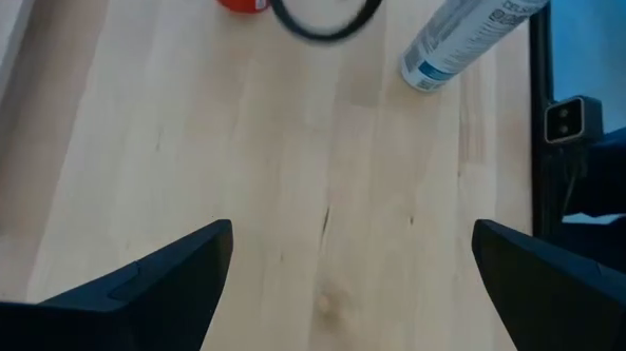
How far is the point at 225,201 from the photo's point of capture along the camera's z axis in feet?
1.038

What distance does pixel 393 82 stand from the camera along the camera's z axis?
14.57 inches

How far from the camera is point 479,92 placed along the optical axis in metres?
0.388

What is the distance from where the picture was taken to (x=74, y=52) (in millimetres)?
317

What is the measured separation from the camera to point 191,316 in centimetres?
8.2

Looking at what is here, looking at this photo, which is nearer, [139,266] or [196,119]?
[139,266]

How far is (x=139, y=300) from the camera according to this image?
62 mm

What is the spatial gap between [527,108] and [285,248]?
32.5 cm

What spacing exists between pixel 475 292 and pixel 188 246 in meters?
0.341

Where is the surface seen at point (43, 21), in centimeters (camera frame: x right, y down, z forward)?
(-25.0, -14.3, 31.7)

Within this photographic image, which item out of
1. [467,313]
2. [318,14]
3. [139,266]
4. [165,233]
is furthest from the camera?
[318,14]

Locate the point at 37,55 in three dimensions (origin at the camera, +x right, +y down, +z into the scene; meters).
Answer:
(-0.251, -0.109, 0.311)

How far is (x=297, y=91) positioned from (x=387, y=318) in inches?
9.48

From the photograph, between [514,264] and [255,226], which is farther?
[255,226]

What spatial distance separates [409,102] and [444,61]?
65mm

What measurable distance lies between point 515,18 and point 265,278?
0.953ft

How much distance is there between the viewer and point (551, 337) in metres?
0.073

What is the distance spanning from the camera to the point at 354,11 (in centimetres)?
37.8

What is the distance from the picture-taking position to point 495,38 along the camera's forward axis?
0.269 metres

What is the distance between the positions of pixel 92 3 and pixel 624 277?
1.386 feet

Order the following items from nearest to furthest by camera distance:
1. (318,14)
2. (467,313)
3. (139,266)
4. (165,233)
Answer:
(139,266) → (165,233) → (467,313) → (318,14)

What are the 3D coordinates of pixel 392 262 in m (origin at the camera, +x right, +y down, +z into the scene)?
(0.078, 0.086, 0.334)

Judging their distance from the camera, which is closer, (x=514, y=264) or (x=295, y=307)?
(x=514, y=264)
